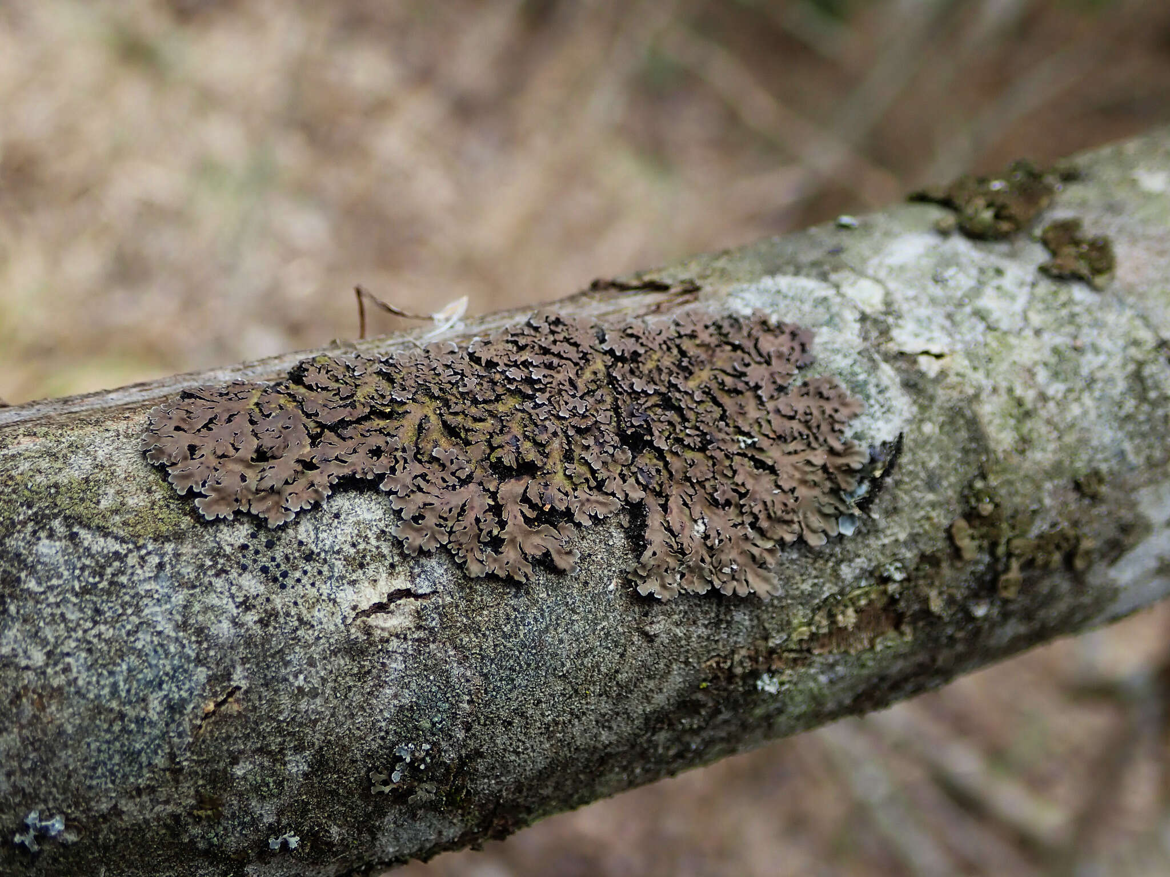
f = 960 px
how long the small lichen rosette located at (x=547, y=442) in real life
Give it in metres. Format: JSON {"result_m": 0.062}
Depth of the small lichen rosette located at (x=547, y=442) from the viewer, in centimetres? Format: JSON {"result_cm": 8.2}
